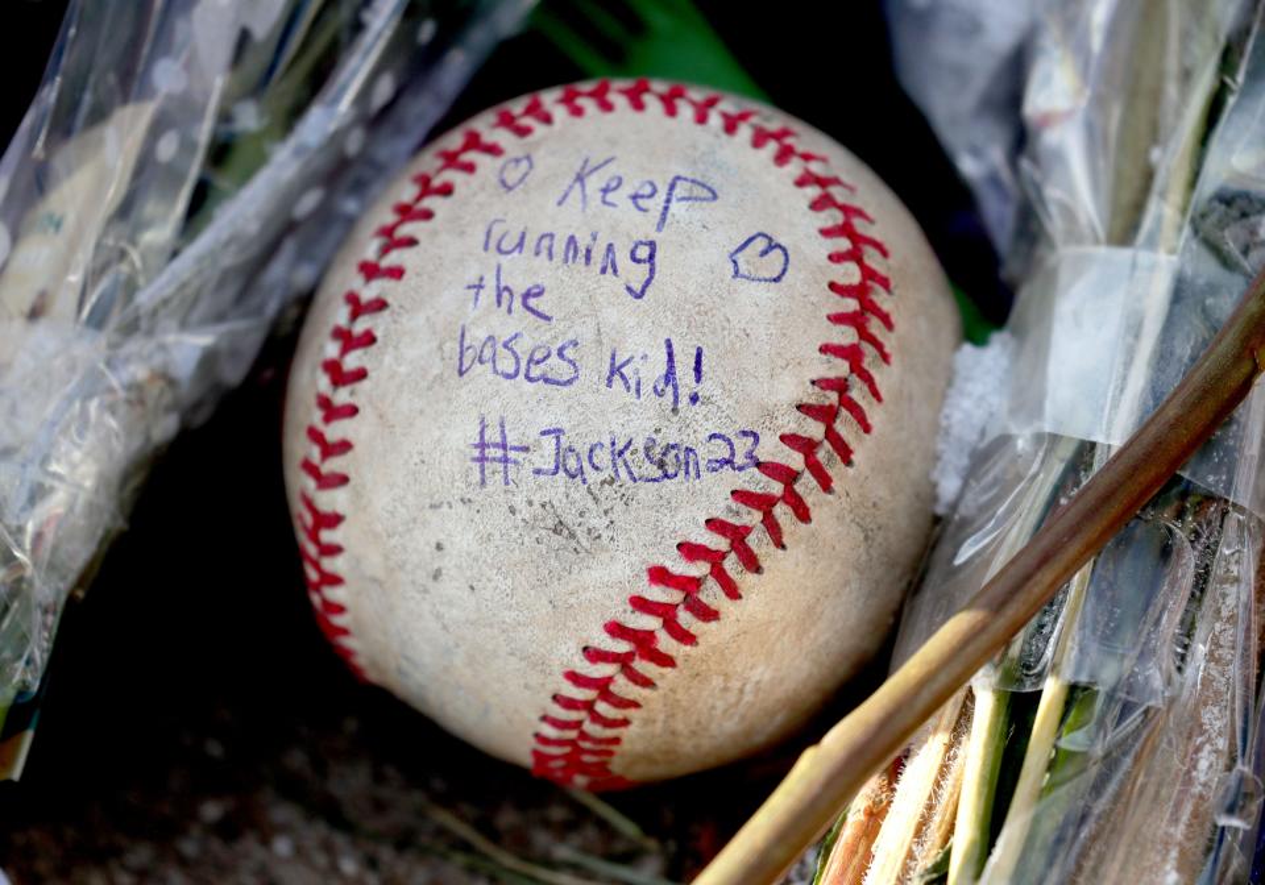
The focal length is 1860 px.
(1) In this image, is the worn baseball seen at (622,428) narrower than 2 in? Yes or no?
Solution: no
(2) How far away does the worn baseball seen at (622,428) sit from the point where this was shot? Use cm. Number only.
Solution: 18.7
